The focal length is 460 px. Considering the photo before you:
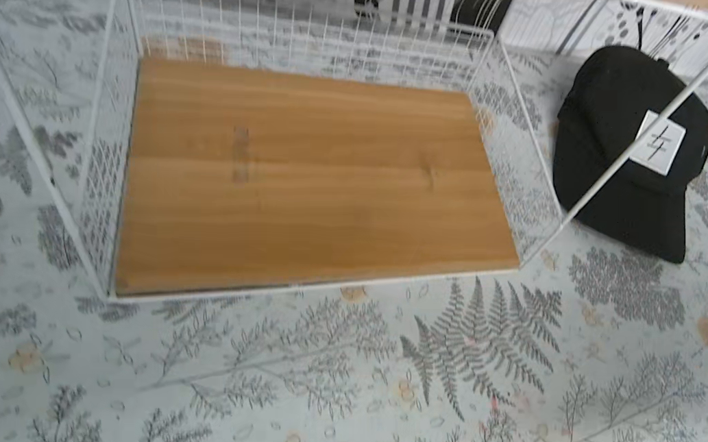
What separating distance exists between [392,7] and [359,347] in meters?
0.36

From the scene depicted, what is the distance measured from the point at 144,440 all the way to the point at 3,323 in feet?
0.34

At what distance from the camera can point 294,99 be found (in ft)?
1.40

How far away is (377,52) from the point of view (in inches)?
19.69

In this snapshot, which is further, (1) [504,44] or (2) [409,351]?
(1) [504,44]

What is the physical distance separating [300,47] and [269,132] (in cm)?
11.9

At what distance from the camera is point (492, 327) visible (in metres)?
0.36

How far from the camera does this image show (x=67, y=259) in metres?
0.34

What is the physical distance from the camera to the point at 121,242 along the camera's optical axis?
33.8cm

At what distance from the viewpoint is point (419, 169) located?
0.41 metres

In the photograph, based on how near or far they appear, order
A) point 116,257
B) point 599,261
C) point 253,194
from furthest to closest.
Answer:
point 599,261, point 253,194, point 116,257

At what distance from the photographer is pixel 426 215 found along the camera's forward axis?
38.9 centimetres

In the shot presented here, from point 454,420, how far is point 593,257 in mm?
211

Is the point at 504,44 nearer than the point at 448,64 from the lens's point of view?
No

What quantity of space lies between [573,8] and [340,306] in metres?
0.46

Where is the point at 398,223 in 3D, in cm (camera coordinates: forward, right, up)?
(38.0, 4.0, -0.2)

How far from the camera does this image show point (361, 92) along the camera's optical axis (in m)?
0.45

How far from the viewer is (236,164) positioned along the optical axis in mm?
382

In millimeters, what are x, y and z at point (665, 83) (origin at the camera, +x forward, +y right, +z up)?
(428, 326, 136)

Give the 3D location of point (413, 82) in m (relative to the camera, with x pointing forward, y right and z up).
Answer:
(0.482, 0.066, 0.137)

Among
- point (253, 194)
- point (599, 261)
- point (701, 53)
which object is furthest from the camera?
point (701, 53)

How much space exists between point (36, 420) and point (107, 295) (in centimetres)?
6.9

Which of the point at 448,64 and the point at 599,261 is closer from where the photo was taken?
the point at 599,261
